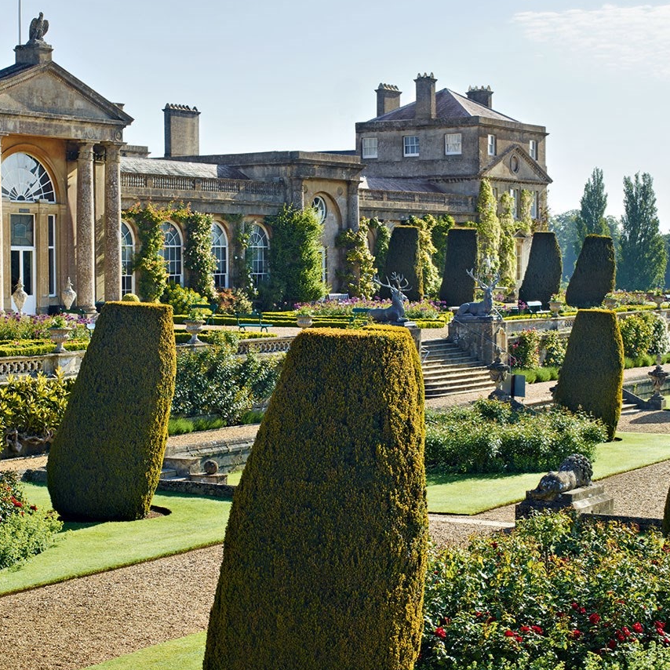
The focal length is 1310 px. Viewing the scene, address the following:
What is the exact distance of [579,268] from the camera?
4832 centimetres

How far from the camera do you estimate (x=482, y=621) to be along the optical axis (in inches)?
365

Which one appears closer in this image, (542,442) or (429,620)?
(429,620)

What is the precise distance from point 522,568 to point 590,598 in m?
0.57

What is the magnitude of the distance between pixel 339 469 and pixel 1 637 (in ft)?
15.1

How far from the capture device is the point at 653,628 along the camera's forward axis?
944 centimetres

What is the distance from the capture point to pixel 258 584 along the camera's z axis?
735cm

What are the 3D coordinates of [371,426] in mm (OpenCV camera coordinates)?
(208, 520, 7455)

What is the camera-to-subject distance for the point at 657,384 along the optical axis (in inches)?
1219

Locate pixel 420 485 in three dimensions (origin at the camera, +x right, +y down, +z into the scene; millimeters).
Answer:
(498, 877, 7649)

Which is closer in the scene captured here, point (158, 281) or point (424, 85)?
point (158, 281)

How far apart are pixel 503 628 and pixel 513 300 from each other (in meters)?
41.1

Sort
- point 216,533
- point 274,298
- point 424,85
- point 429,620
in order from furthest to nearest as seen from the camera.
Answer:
point 424,85 > point 274,298 > point 216,533 > point 429,620

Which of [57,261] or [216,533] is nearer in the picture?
[216,533]

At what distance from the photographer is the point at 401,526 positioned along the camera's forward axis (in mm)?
7460

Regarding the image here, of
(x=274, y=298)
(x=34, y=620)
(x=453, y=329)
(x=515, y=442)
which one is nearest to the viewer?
(x=34, y=620)

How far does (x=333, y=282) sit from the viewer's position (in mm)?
49843

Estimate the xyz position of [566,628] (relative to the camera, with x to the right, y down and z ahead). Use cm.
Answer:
(162, 206, 921)

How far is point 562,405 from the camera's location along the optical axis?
78.3 ft

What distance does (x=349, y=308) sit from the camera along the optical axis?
40.5 metres

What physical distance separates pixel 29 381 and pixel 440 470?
6.85 metres

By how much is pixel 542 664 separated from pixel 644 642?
1.03 m

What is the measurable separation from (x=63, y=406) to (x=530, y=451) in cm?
762
